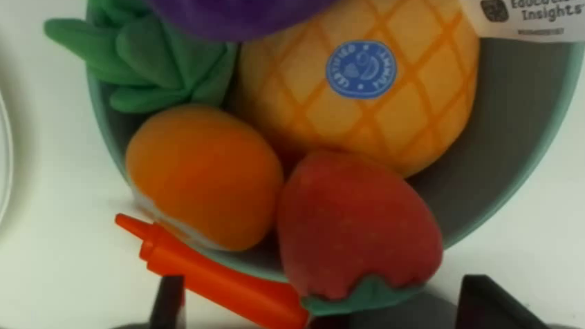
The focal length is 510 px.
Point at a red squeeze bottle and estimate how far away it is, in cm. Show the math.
Location: (261, 298)
Endpoints: (143, 244), (306, 320)
Size in the image = sqrt((306 - 143)^2 + (320 - 244)^2) = 180 px
True size: about 9.3 cm
Distance from the camera = focal length * true size / size in the image = 510 * 9.3 / 180 = 26.4 cm
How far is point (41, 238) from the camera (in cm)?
30.2
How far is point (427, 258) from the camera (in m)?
0.155
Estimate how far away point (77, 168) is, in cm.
28.7
